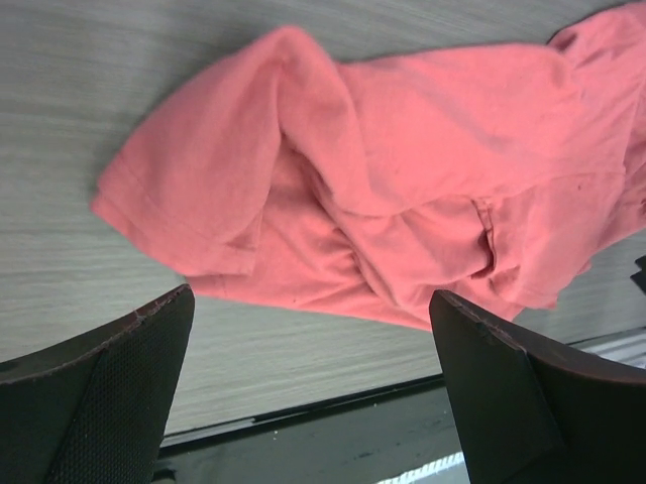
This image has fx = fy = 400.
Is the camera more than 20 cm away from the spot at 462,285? Yes
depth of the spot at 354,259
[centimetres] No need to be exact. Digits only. 32
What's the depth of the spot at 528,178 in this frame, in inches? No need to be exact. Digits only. 16
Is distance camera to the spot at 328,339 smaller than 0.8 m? Yes
